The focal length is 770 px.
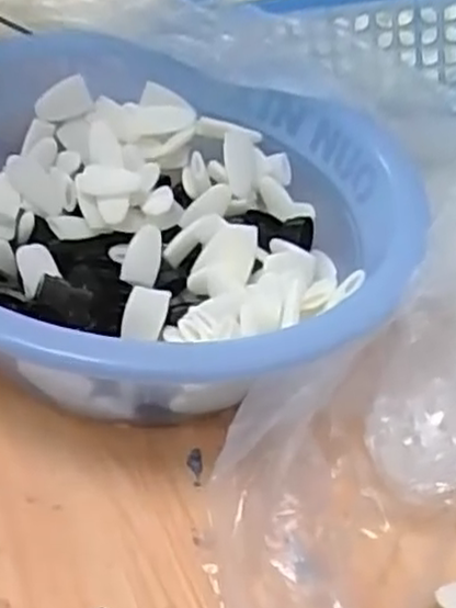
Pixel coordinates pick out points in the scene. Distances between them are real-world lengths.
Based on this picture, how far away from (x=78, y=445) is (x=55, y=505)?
4.8 centimetres

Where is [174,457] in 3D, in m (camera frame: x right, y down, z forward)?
(-0.033, 0.094, 0.462)

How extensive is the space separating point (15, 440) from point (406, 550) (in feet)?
0.79

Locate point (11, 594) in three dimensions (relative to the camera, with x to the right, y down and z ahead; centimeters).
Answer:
(-11.3, 15.1, 37.6)

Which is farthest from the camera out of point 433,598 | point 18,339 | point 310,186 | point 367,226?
point 310,186

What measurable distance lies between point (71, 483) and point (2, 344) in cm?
11.2

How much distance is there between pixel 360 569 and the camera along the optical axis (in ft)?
1.34

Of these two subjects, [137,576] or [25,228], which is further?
[25,228]

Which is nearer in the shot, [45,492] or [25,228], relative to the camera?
[45,492]

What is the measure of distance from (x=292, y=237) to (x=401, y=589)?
10.55 inches

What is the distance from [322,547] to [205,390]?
0.355 feet

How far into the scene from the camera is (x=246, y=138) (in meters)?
0.62

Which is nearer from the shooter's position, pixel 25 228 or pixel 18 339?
pixel 18 339

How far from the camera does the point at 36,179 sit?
0.57 metres

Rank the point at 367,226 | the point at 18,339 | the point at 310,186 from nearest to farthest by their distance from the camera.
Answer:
the point at 18,339 → the point at 367,226 → the point at 310,186

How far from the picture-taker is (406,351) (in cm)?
45.3

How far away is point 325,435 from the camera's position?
1.463 ft

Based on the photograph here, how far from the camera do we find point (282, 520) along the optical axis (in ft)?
1.37

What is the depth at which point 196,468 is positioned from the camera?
46.6 centimetres

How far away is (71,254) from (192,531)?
23.6cm

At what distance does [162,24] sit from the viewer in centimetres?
59.8

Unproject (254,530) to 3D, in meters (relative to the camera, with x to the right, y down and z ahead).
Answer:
(0.015, 0.126, 0.418)

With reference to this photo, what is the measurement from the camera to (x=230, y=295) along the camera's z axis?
50.0 centimetres
